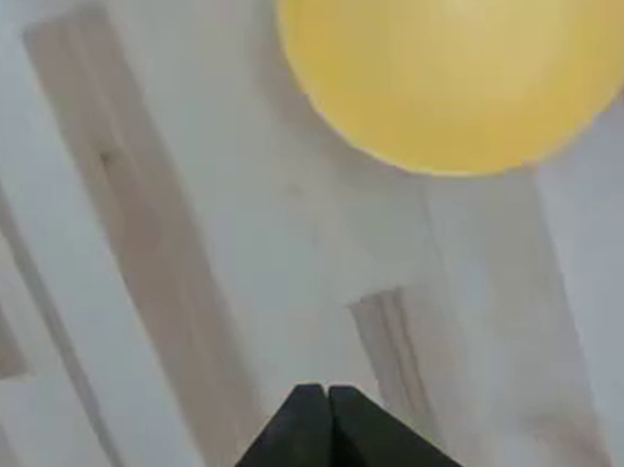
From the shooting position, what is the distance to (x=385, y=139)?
258mm

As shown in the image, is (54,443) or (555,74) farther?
(54,443)

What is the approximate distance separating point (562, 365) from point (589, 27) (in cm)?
14.2

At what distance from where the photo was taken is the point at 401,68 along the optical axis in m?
0.286

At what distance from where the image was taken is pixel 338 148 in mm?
301

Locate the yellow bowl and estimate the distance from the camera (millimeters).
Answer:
[470,14], 283 millimeters

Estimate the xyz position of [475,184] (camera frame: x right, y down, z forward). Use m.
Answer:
(0.066, -0.019, 0.304)

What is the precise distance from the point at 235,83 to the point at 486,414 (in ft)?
0.596

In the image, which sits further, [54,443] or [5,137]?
[54,443]

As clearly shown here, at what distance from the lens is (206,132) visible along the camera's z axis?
0.301 meters

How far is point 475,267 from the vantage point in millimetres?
312

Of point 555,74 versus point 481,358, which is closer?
point 555,74

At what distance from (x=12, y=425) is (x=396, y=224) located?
206 millimetres

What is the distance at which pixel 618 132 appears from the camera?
0.979 feet

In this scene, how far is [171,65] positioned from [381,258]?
118 millimetres

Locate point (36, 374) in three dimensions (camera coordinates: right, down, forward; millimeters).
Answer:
(-129, 66, 328)

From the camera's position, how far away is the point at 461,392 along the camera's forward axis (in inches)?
12.83

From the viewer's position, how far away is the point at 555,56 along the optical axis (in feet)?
0.900
